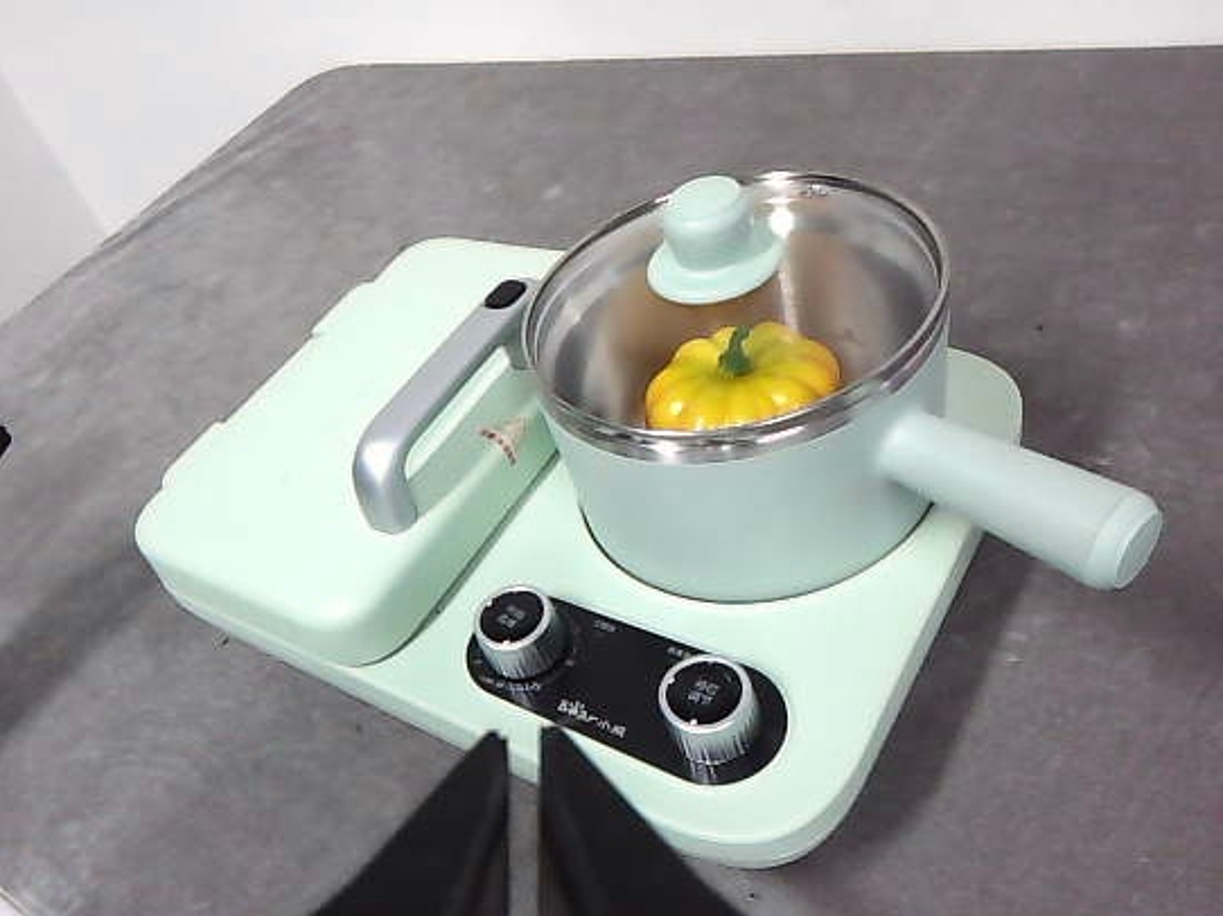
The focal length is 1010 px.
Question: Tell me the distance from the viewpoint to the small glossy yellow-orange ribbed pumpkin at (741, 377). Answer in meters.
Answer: approx. 0.408 meters

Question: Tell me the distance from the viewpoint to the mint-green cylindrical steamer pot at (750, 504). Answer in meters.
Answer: approx. 0.353 meters

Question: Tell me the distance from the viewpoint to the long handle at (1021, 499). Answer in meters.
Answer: approx. 0.316 meters

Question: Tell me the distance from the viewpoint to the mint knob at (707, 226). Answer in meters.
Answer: approx. 0.346 meters

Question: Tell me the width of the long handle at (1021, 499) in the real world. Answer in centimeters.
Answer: approx. 2.9 centimeters

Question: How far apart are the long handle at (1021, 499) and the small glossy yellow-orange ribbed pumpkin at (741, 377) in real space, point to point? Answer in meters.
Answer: approx. 0.124 meters

